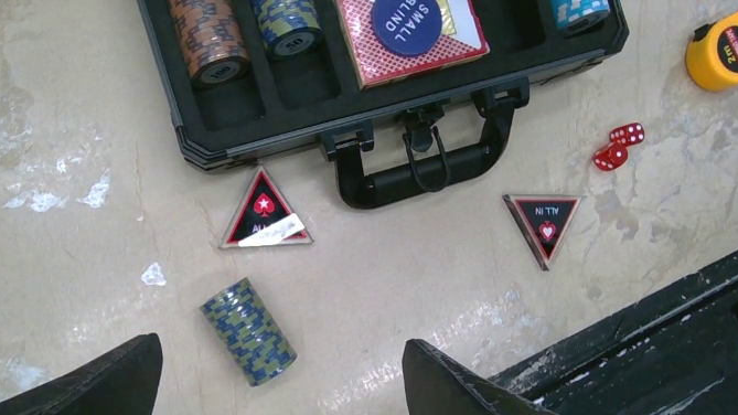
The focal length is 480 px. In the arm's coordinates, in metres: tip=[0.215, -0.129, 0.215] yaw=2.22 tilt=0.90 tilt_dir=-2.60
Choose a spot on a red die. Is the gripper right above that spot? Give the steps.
Red die: pixel (624, 135)
Going straight down, the gripper lands at: (256, 318)
Offset right in the picture ≈ 0.301 m
Offset up in the picture ≈ 0.149 m
Picture right, in the arm's axes = (cos(yaw), sin(yaw)) = (cos(2.22), sin(2.22)) = (-0.605, 0.797)
Picture up, in the arm's axes = (-sin(yaw), cos(yaw)) = (-0.797, -0.605)
Move = offset right × picture right + offset up × picture up = 0.301 × (-0.605, 0.797) + 0.149 × (-0.797, -0.605) = (-0.301, 0.150) m
New position = tip + move = (0.215, -0.129) + (-0.301, 0.150) = (-0.086, 0.021) m
Distance to move = √((-0.301)² + 0.150²) = 0.336 m
Lined up (within 0.02 m)? 0.336 ≥ 0.02, so no
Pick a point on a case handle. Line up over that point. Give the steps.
Case handle: pixel (427, 176)
Going straight down, the gripper lands at: (256, 318)
Offset right in the picture ≈ 0.125 m
Offset up in the picture ≈ 0.105 m
Picture right, in the arm's axes = (cos(yaw), sin(yaw)) = (cos(2.22), sin(2.22)) = (-0.605, 0.797)
Picture up, in the arm's axes = (-sin(yaw), cos(yaw)) = (-0.797, -0.605)
Move = offset right × picture right + offset up × picture up = 0.125 × (-0.605, 0.797) + 0.105 × (-0.797, -0.605) = (-0.159, 0.036) m
New position = tip + move = (0.215, -0.129) + (-0.159, 0.036) = (0.056, -0.093) m
Distance to move = √((-0.159)² + 0.036²) = 0.163 m
Lined up before moving (within 0.02 m)? 0.163 ≥ 0.02, so no
